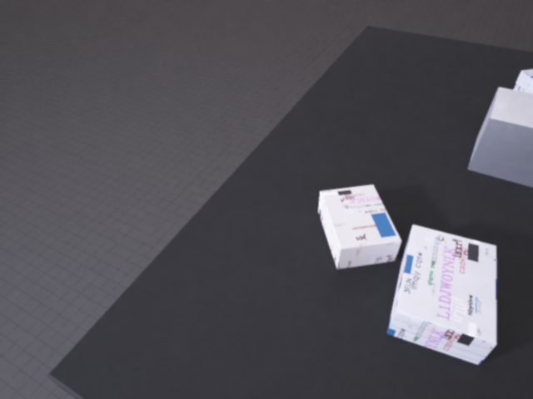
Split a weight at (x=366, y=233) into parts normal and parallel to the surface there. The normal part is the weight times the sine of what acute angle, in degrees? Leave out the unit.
90
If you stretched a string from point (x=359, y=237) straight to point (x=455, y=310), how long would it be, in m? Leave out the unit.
0.102
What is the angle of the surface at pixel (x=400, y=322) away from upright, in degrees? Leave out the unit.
0
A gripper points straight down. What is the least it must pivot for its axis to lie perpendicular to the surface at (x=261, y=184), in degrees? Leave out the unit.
0
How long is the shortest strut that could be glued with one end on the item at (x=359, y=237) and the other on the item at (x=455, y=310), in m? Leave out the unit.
0.007
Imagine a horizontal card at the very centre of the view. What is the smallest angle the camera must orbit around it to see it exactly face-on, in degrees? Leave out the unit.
45
